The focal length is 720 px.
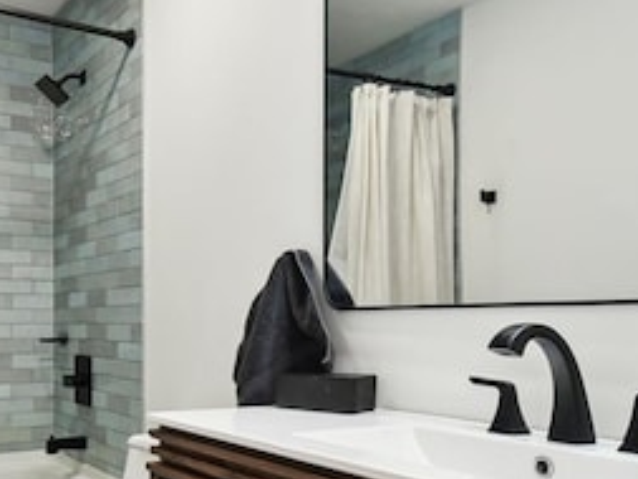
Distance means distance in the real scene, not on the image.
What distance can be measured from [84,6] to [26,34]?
0.39 metres

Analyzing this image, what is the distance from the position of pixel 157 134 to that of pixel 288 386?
3.92ft

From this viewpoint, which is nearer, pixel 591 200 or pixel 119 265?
pixel 591 200

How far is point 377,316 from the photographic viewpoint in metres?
1.70

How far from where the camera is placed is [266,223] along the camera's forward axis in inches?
78.9

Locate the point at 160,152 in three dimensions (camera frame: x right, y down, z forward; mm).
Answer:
(-557, -301, 2463)

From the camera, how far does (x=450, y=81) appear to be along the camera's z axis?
164cm

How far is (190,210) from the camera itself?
7.49 feet

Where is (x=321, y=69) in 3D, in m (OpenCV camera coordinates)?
(-0.01, -0.42, 1.87)

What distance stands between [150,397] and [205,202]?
71 centimetres

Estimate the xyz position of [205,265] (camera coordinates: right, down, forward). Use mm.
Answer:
(-358, 82, 2204)

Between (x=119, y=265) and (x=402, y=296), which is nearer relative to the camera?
(x=402, y=296)

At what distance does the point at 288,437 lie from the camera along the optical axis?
49.6 inches

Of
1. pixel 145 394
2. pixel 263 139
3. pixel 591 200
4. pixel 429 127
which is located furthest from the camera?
pixel 145 394

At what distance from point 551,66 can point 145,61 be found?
1.53 metres

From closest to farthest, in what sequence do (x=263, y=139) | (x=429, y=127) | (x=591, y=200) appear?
(x=591, y=200) < (x=429, y=127) < (x=263, y=139)

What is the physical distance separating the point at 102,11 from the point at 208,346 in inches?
60.5

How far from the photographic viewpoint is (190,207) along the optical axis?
2282mm

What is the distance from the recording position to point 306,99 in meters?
1.91

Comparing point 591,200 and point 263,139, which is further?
point 263,139

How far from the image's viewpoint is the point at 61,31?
3.19m

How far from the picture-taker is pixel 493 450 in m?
1.29

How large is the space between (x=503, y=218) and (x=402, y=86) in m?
0.40
